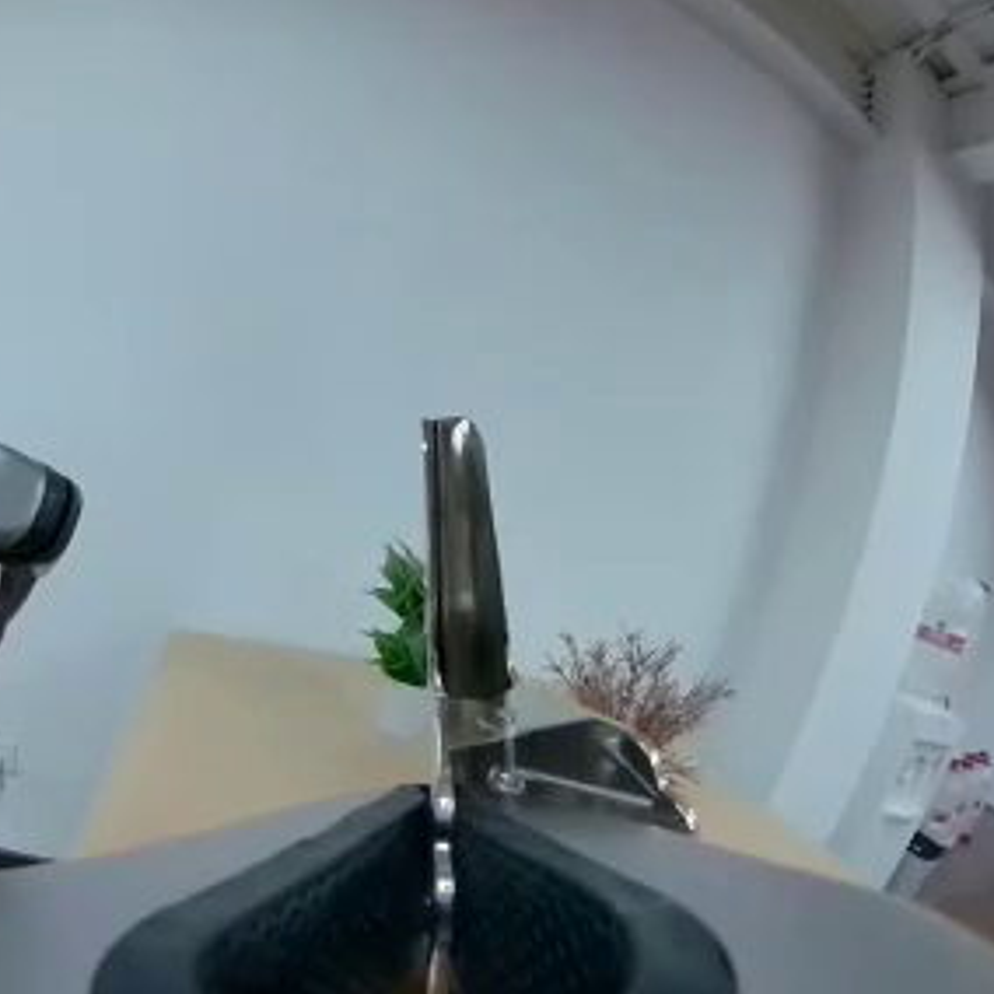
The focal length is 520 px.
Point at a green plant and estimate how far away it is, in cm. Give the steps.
Position in the image: (397, 649)
Edge pixels: (397, 544), (397, 680)
Apparent size = 680 - 544 = 136 px
Physical size: about 20.1 cm
Depth = focal length * physical size / apparent size = 520 * 20.1 / 136 = 76.9 cm
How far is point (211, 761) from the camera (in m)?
0.586
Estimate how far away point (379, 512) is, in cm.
101.6
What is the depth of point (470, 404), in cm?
103.1
